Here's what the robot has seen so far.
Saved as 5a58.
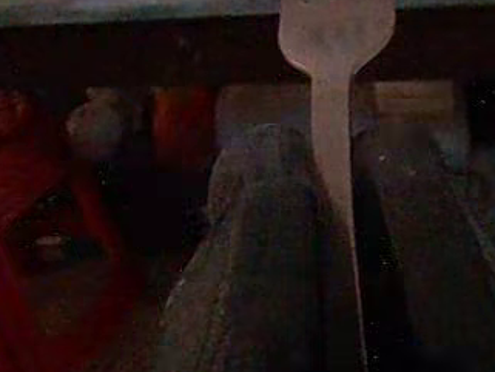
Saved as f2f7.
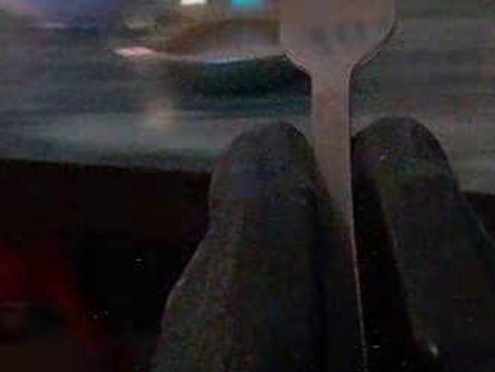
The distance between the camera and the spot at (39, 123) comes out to 10.8 inches.
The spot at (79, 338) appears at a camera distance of 35.4 inches.
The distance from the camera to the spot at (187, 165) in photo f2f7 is 9.7 inches.
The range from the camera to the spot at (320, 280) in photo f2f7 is 2.5 inches.
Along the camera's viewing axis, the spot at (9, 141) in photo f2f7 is 10.6 inches out.
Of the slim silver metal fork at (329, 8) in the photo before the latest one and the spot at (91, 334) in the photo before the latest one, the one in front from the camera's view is the slim silver metal fork at (329, 8) in the photo before the latest one.
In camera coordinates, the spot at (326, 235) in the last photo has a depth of 3.4 inches.
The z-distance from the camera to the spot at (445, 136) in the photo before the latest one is 36.9 inches.
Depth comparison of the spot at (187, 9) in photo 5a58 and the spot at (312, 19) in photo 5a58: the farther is the spot at (187, 9) in photo 5a58.
